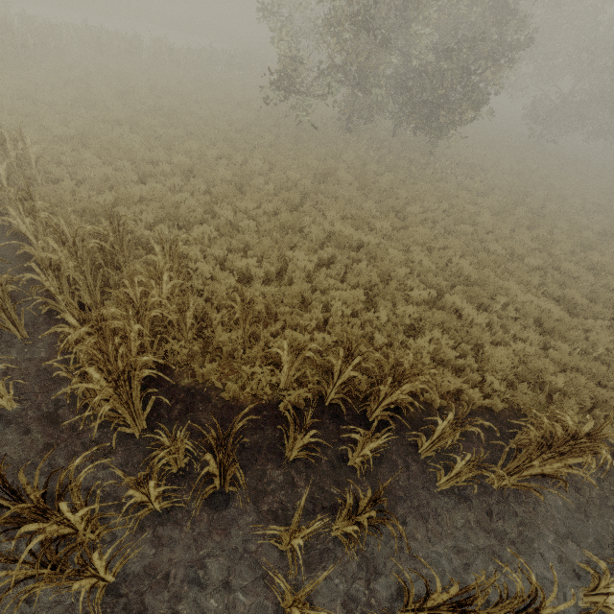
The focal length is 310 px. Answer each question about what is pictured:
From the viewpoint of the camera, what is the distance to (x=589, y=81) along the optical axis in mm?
22953

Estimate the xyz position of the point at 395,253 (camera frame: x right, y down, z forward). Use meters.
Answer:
(2.62, -1.57, 9.05)

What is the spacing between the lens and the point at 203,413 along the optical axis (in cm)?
505

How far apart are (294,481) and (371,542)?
131 centimetres

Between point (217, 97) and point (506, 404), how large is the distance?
74.8ft

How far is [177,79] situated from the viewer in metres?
20.7

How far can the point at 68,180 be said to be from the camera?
342 inches

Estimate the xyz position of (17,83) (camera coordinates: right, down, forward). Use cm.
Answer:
(-1335, -1029, 1416)

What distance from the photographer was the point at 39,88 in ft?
47.9

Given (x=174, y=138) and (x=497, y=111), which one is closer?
(x=174, y=138)

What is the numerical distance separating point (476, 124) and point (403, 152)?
21.5 metres

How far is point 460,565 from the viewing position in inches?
167

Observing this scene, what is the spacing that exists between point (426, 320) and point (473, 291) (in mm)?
2764

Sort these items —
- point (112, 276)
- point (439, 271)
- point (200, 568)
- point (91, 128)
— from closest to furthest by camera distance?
point (200, 568), point (112, 276), point (439, 271), point (91, 128)

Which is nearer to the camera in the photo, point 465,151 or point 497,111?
point 465,151

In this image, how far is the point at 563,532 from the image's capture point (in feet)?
15.8

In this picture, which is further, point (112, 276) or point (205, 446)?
point (112, 276)

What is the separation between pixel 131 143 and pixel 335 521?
14046 mm

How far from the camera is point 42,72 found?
15797 mm

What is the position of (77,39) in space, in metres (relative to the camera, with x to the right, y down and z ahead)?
(-16.30, -18.96, 21.78)

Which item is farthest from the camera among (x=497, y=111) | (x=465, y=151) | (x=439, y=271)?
(x=497, y=111)

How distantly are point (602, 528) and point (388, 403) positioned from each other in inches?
158

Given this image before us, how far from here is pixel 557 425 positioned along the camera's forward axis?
15.3ft
